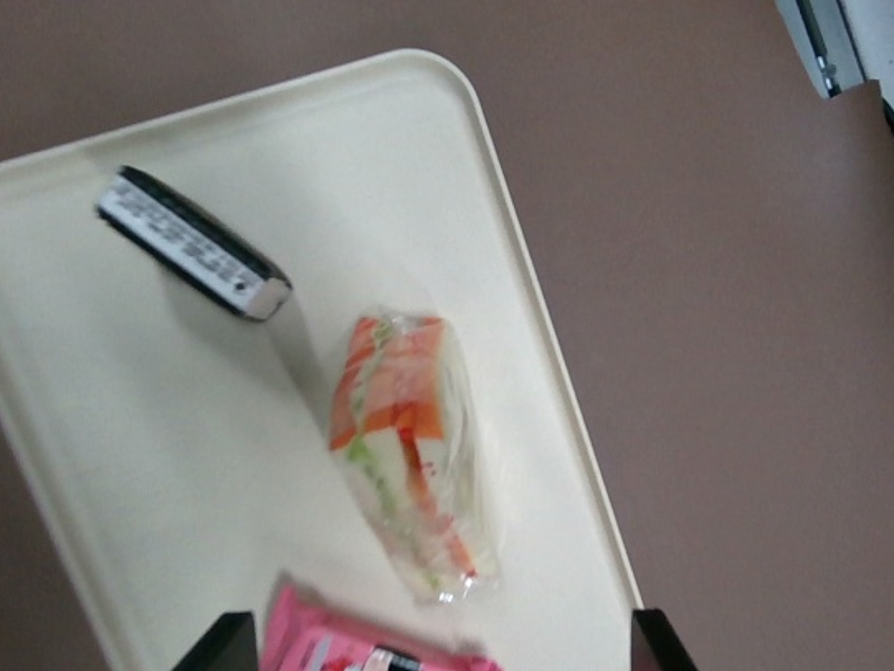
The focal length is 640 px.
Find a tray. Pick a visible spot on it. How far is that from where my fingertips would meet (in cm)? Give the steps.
Where the fingertips would meet: pixel (449, 616), depth ≈ 15.5 cm
Tray: pixel (164, 420), depth ≈ 31.8 cm
Ahead = object depth - fingertip depth = 31.8 - 15.5 = 16.3 cm
Right of the fingertips ≈ -15.3 cm
Down from the fingertips ≈ -4.2 cm
Straight-line distance = √(ahead² + right² + down²) = √(16.3² + (-15.3)² + (-4.2)²) = 22.7 cm
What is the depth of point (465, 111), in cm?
33.1
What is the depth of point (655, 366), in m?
0.360
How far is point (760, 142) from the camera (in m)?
0.361
